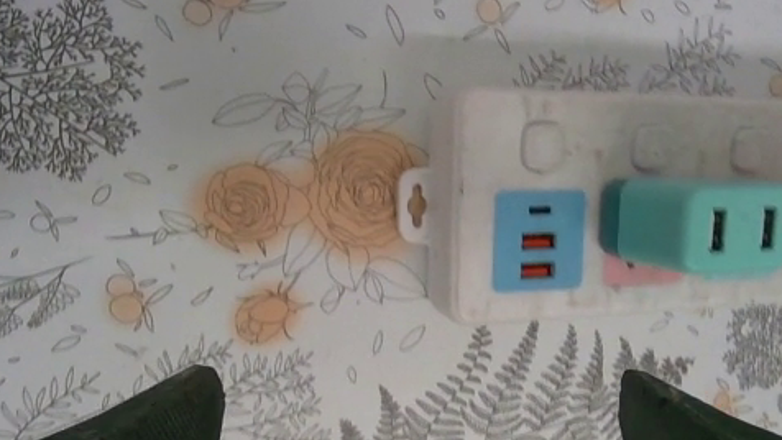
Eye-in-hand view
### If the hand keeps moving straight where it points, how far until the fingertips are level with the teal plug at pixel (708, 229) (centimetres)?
about 5.2 centimetres

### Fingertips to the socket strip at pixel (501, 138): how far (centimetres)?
about 9.5 centimetres

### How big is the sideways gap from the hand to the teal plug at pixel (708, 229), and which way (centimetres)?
right by 8.2 centimetres

